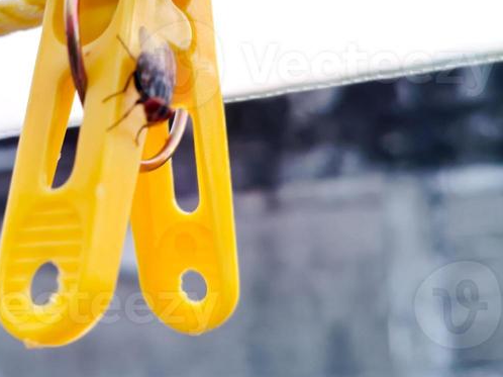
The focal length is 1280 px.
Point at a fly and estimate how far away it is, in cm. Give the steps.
Location: (149, 82)
Endpoints: (137, 144), (146, 31)
Size in the image = √((146 - 137)² + (144 - 31)²) = 113 px
True size ≈ 1.2 cm
Depth = focal length · true size / size in the image = 1280 · 1.2 / 113 = 13.6 cm
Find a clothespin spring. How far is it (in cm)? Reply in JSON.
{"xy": [77, 42], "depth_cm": 14.0}
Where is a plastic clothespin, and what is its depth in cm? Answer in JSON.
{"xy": [110, 139], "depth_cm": 13.4}
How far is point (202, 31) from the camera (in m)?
0.153
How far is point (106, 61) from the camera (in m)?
0.140
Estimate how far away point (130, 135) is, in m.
0.137
